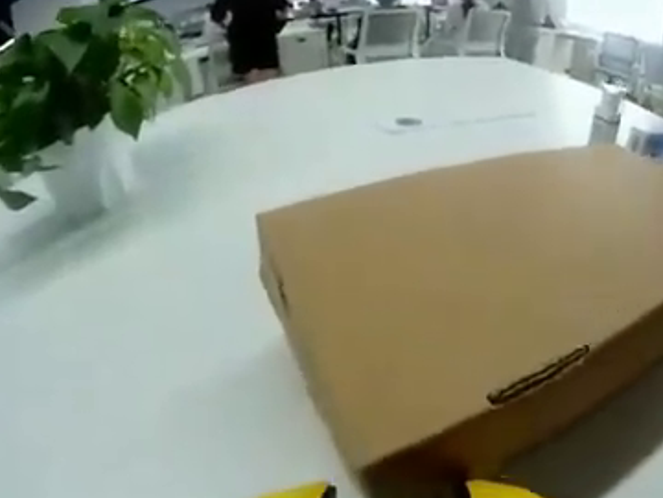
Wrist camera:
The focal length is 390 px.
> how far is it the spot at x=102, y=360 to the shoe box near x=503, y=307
Around 29.6 centimeters.
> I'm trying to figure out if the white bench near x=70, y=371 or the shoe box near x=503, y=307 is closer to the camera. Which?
The shoe box.
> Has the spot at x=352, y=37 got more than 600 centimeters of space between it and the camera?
No.
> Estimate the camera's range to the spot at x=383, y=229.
Around 17.4 centimeters.
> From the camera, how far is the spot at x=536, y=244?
Around 15.1 centimeters.
